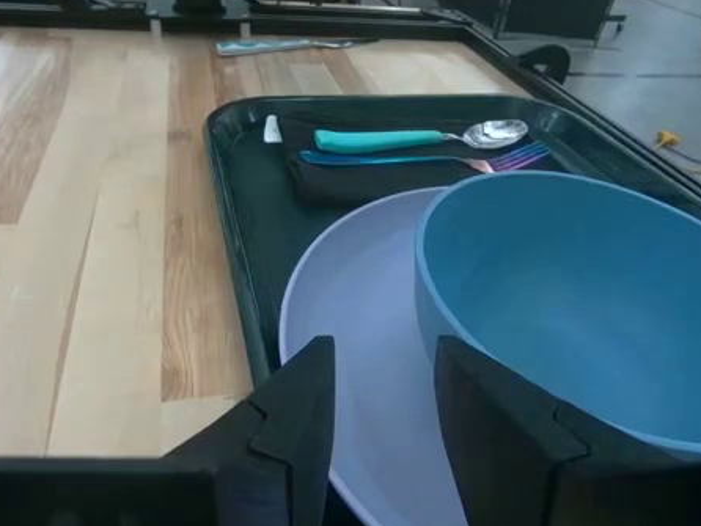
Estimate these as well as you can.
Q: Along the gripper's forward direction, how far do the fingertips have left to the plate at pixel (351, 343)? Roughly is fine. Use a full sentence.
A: In the gripper's forward direction, the gap from the tips to the plate at pixel (351, 343) measures 14 cm.
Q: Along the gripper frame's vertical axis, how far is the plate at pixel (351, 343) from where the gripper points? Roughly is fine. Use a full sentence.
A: The up/down move of the end effector in its own frame that lines it up with the plate at pixel (351, 343) is 7 cm down.
